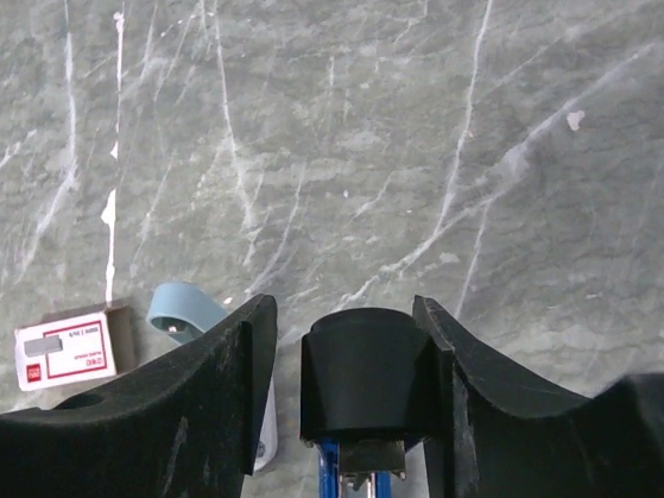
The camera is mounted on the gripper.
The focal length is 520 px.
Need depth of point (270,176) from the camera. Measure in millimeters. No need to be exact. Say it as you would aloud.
two hundred eighty-three millimetres
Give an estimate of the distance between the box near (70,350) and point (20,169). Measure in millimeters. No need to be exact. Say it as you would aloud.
one hundred thirty millimetres
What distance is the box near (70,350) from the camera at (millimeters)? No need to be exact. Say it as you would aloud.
two hundred ninety-nine millimetres
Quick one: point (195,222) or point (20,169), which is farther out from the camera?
point (20,169)
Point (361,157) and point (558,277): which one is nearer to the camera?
point (558,277)
